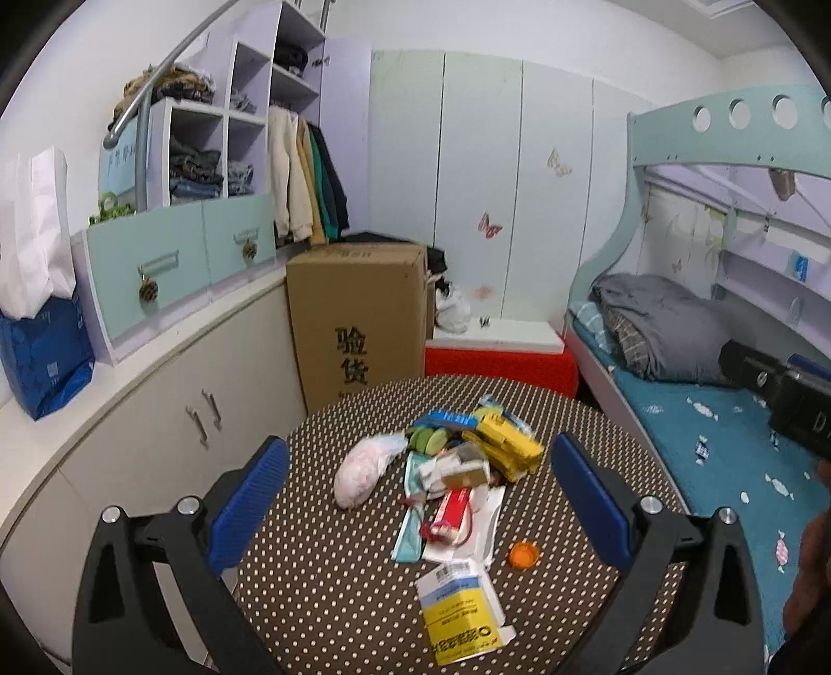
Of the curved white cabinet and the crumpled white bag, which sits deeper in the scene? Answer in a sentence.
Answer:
My answer is the curved white cabinet.
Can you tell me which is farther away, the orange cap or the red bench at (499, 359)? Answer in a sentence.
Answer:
That's the red bench.
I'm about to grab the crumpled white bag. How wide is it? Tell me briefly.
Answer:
About 0.047m across.
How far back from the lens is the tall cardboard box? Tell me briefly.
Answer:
Close to 1.031m.
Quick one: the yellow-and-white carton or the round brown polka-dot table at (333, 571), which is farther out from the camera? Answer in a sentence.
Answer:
The round brown polka-dot table is more distant.
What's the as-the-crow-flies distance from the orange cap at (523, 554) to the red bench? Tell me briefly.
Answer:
About 1.209m apart.
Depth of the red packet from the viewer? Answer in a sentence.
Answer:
I'd say 0.320m.
